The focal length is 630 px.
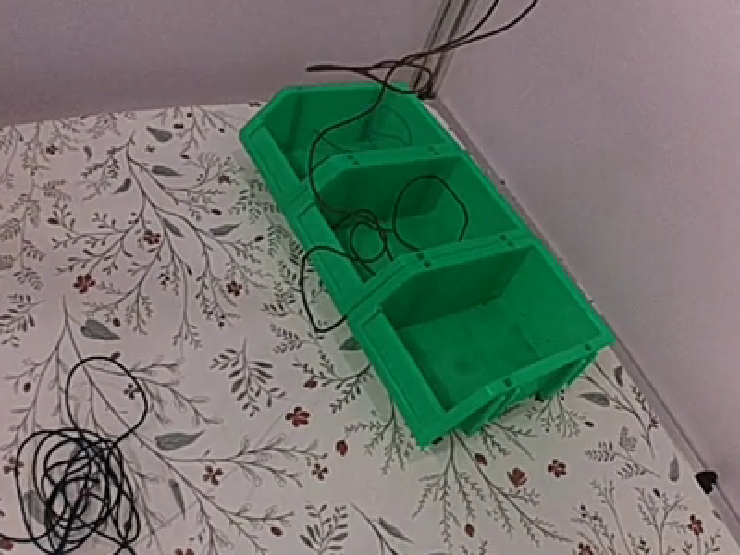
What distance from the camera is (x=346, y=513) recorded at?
413mm

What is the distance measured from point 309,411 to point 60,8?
490 mm

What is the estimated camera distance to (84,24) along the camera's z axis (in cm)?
60.2

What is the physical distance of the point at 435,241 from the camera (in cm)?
61.9

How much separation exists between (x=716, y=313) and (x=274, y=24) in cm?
57.7

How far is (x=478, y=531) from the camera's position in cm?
42.6

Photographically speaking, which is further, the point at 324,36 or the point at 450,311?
the point at 324,36

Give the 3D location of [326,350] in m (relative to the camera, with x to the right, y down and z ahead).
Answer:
(-0.035, 0.058, 0.502)

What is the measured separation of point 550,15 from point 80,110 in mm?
546

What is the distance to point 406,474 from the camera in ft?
1.461

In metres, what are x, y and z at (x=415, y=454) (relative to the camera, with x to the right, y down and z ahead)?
(0.033, 0.132, 0.458)

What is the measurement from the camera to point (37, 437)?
38.8 centimetres

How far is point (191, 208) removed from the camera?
56.8 cm

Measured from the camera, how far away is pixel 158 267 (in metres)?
0.514

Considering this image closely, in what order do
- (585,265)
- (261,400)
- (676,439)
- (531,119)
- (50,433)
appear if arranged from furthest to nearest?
(531,119) → (585,265) → (676,439) → (261,400) → (50,433)

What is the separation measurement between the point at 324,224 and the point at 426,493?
0.234m

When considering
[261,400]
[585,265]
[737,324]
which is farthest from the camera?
[585,265]

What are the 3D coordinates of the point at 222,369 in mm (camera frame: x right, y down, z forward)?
(-112, 68, 465)

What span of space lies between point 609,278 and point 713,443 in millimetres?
204

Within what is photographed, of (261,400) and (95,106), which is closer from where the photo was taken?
(261,400)

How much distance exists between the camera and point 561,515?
1.479 ft

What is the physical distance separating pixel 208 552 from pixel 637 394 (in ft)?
1.352

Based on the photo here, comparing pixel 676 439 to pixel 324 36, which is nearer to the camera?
pixel 676 439
